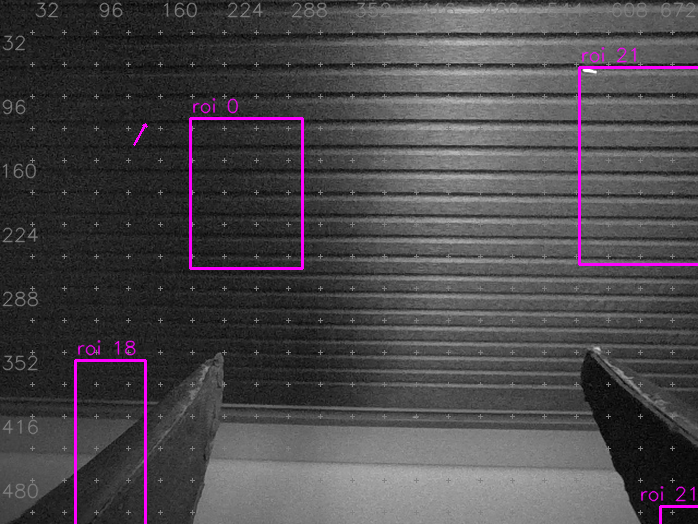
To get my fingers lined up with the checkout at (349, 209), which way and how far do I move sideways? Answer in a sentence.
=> The left/right displacement of the checkout at (349, 209) relative to the tool tip is 0.9 in to the left.
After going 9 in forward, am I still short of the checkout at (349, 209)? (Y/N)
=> Y.
